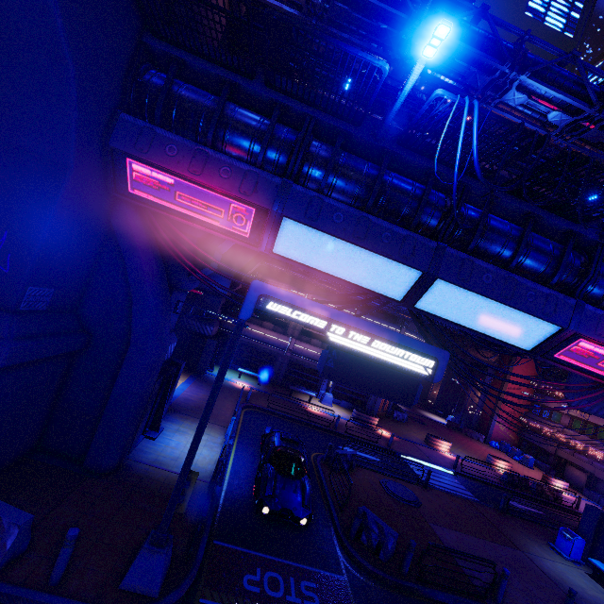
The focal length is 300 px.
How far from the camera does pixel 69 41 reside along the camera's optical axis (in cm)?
621

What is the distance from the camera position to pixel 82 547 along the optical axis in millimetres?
7035

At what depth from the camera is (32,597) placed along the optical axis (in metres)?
5.76

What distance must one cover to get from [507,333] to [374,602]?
30.1 ft

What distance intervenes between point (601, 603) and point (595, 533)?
13.4ft

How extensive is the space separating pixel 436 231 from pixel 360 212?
2.61 m

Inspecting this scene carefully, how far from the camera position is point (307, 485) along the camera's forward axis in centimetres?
1112

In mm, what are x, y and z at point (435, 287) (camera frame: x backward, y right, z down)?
(-9516, 4208, -461)

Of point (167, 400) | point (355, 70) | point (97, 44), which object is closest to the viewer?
point (97, 44)

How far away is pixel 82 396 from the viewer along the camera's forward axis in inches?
383

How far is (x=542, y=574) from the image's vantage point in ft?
42.6

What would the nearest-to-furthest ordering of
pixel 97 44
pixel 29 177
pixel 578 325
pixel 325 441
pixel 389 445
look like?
pixel 97 44 < pixel 29 177 < pixel 578 325 < pixel 325 441 < pixel 389 445

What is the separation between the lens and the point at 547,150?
2353 centimetres

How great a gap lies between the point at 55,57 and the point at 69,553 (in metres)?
10.3

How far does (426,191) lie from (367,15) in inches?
487

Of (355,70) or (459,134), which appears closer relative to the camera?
(355,70)

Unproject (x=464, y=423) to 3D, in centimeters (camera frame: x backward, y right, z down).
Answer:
(-4119, 2220, 1654)

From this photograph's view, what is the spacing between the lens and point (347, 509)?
12.5 metres

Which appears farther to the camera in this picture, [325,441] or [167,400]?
[325,441]

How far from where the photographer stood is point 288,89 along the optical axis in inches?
336

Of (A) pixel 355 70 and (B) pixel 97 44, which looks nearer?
(B) pixel 97 44

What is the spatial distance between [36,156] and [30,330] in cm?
432

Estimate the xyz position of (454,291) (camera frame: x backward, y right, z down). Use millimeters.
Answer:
(-9492, 4791, -341)
